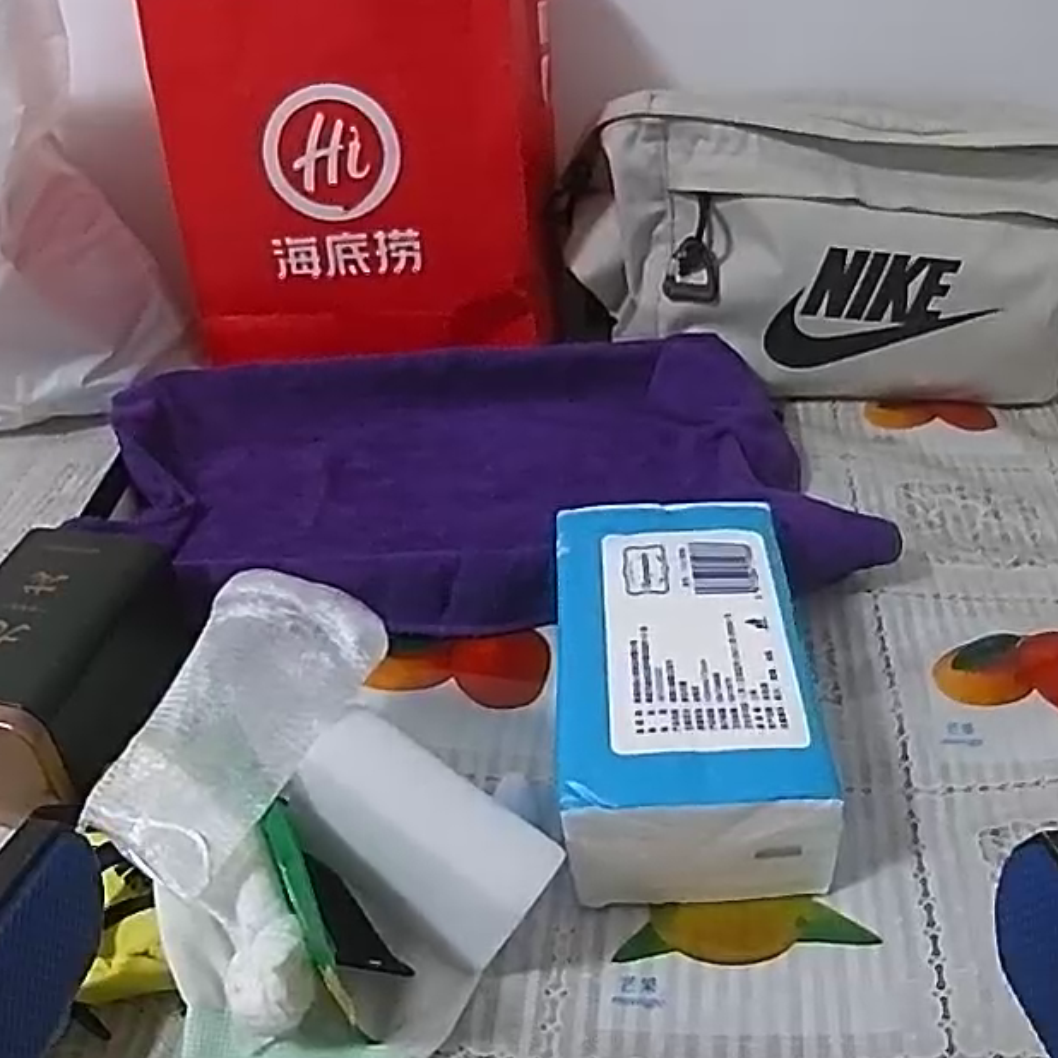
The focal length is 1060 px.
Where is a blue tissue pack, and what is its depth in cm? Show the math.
Location: (695, 759)
Edges: (555, 708), (815, 697)
Span in pixels = sqrt((815 - 555)^2 + (708 - 697)^2) = 260 px
Physical span: about 8.7 cm
Distance from the camera = focal length * physical span / span in pixels = 1060 * 8.7 / 260 = 35.5 cm
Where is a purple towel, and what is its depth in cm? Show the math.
Location: (410, 481)
Edges: (136, 515), (799, 468)
Span in pixels = sqrt((799 - 136)^2 + (515 - 468)^2) = 665 px
Physical span: about 34.9 cm
Distance from the camera = focal length * physical span / span in pixels = 1060 * 34.9 / 665 = 55.6 cm
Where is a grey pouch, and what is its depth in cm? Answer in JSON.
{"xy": [875, 249], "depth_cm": 57.6}
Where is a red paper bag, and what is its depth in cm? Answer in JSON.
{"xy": [353, 110], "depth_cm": 57.4}
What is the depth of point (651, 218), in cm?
61.7
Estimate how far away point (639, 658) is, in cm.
36.2
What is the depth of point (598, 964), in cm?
32.4
